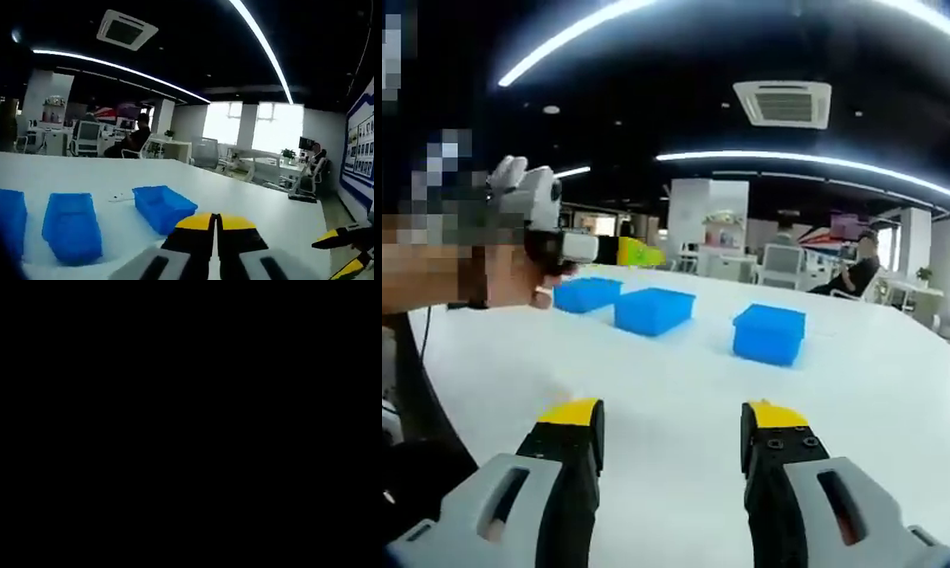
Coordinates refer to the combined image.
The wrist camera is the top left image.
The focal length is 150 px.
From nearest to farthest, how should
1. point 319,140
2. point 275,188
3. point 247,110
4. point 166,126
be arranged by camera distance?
point 275,188
point 319,140
point 247,110
point 166,126

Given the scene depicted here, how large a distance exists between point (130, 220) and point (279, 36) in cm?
262.3

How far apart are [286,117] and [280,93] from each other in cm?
88.2

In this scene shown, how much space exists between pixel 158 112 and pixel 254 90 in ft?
12.405

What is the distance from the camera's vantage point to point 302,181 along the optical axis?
1536 millimetres

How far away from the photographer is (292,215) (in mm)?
370

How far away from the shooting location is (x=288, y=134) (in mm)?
3743

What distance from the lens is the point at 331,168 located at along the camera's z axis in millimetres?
2550

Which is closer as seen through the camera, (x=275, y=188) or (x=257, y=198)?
(x=257, y=198)

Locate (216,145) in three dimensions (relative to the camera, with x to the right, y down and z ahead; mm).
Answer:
(489, 93, 2389)

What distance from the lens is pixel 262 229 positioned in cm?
30.8

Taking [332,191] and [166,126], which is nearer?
[332,191]

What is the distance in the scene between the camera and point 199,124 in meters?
5.748

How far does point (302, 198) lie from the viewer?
508 millimetres

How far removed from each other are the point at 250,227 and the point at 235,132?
521.9 centimetres

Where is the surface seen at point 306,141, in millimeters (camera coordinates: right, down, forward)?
(3403, 17, 3159)

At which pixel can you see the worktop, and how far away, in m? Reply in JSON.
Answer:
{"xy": [120, 196], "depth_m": 0.425}

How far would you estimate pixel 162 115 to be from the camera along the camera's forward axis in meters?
5.874
